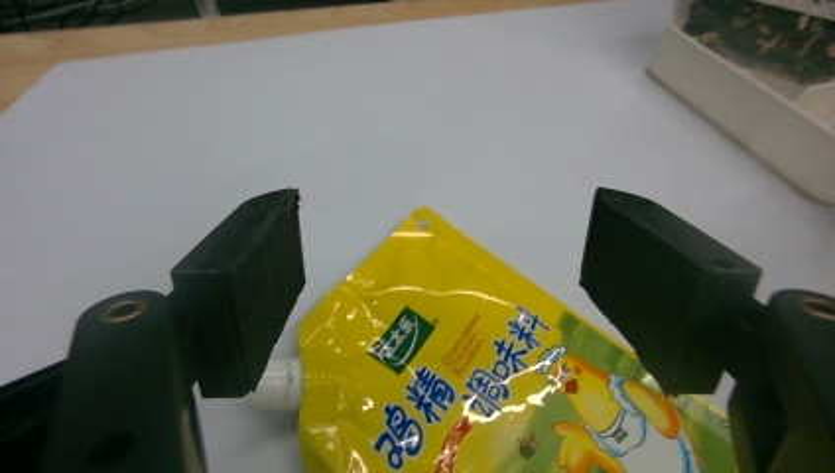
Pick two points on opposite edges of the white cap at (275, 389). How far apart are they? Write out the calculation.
Physical span: about 1.9 cm
Edges: (275, 359), (275, 408)
Span in pixels = 408 - 359 = 49 px
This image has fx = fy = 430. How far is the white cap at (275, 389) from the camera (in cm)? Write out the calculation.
Depth = focal length * physical span / span in pixels = 430 * 1.9 / 49 = 16.7 cm
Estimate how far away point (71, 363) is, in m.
0.060
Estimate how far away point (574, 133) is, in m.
0.355
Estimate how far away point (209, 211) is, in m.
0.240
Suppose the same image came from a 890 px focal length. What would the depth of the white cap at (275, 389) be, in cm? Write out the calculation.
Depth = focal length * physical span / span in pixels = 890 * 1.9 / 49 = 34.5 cm
